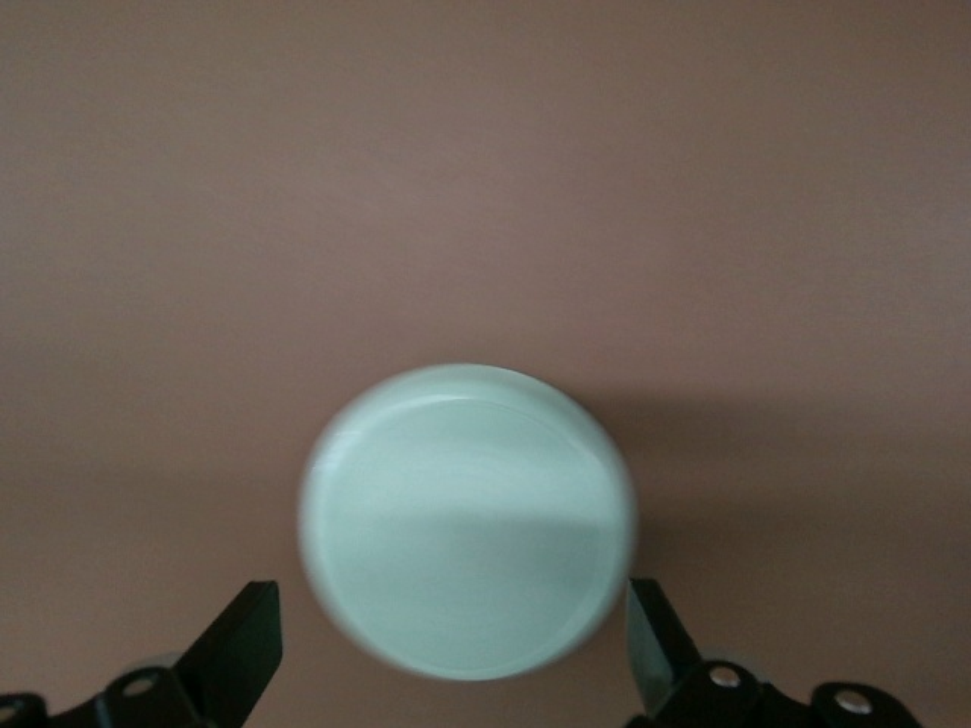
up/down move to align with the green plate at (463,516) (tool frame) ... Down by 3 centimeters.
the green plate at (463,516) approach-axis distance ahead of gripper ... 14 centimeters.
